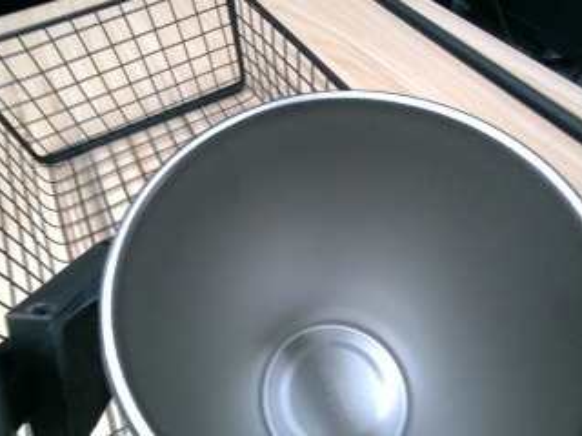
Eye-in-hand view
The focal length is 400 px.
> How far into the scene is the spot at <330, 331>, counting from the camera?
About 0.111 m from the camera.
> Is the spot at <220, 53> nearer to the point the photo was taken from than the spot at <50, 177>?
no
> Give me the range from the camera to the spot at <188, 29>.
Roughly 0.333 m.
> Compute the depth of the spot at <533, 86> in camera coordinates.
Its depth is about 0.268 m.
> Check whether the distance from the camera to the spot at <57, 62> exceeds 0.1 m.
yes
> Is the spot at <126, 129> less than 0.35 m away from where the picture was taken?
yes
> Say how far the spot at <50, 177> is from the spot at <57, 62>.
The distance is about 0.132 m.
